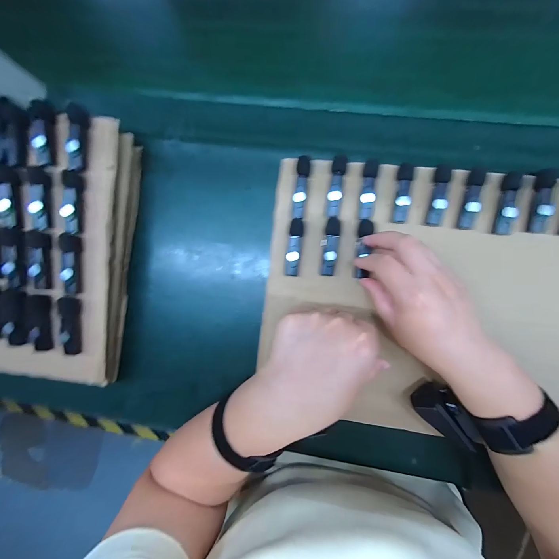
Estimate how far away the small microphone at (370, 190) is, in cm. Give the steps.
Opposite edges: (371, 159), (365, 219)
Physical span across the view ≈ 6.5 cm
Span in pixels = √((371 - 365)² + (219 - 159)²) = 60 px
Focal length ≈ 260 px
Distance from the camera = focal length × physical span / span in pixels = 260 × 6.5 / 60 = 28.2 cm
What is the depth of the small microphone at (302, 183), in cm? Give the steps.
Opposite edges: (304, 155), (296, 218)
Physical span across the view ≈ 7.2 cm
Span in pixels = √((304 - 296)² + (218 - 155)²) = 64 px
Distance from the camera = focal length × physical span / span in pixels = 260 × 7.2 / 64 = 29.2 cm
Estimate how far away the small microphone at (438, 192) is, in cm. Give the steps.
Opposite edges: (446, 165), (434, 226)
Physical span across the view ≈ 6.6 cm
Span in pixels = √((446 - 434)² + (226 - 165)²) = 62 px
Distance from the camera = focal length × physical span / span in pixels = 260 × 6.6 / 62 = 27.7 cm
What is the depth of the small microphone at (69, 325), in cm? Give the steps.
Opposite edges: (69, 296), (70, 355)
Physical span across the view ≈ 6.5 cm
Span in pixels = √((70 - 69)² + (355 - 296)²) = 59 px
Distance from the camera = focal length × physical span / span in pixels = 260 × 6.5 / 59 = 28.6 cm
